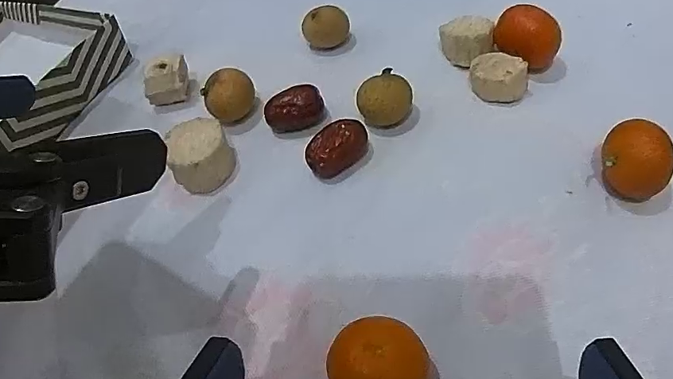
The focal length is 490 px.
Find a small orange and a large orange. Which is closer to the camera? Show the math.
Small orange: pixel (379, 363), depth ~ 13.7 cm
Large orange: pixel (525, 32), depth ~ 21.9 cm
Comparison: 13.7 < 21.9
Answer: small orange
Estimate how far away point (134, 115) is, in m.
0.242
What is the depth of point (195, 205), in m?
0.204
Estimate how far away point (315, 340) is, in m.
0.168
